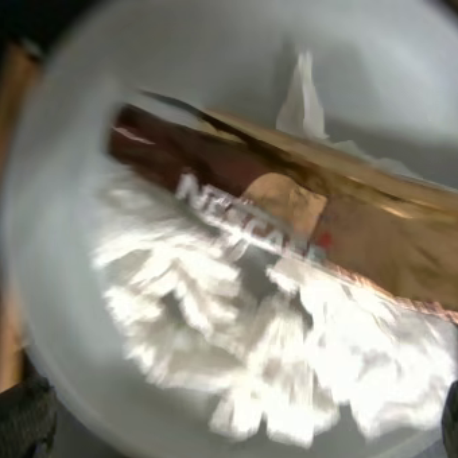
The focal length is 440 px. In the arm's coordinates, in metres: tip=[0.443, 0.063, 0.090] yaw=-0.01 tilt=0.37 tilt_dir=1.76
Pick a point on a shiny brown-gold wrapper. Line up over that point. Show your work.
Shiny brown-gold wrapper: pixel (416, 241)
Where the gripper would land: (262, 316)
Gap right in the picture ≈ 0.050 m
Gap up in the picture ≈ 0.031 m
Picture right, in the arm's axes = (cos(yaw), sin(yaw)) = (cos(-0.01), sin(-0.01)) = (1.000, -0.010)
Picture up, in the arm's axes = (-sin(yaw), cos(yaw)) = (0.010, 1.000)
Move = gap right × picture right + gap up × picture up = 0.050 × (1.000, -0.010) + 0.031 × (0.010, 1.000) = (0.050, 0.030) m
New position = tip + move = (0.443, 0.063) + (0.050, 0.030) = (0.493, 0.093) m
Distance to move = √(0.050² + 0.030²) = 0.058 m
Lined up to begin with (within 0.02 m)? 0.058 ≥ 0.02, so no
